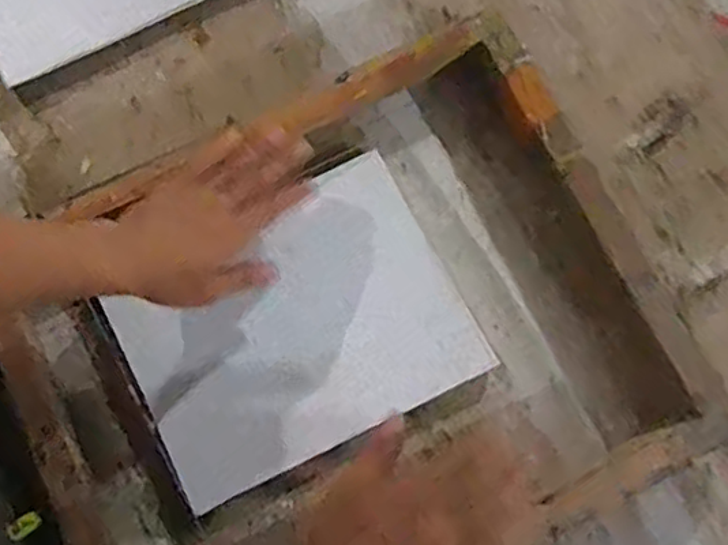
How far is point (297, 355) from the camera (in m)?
0.64
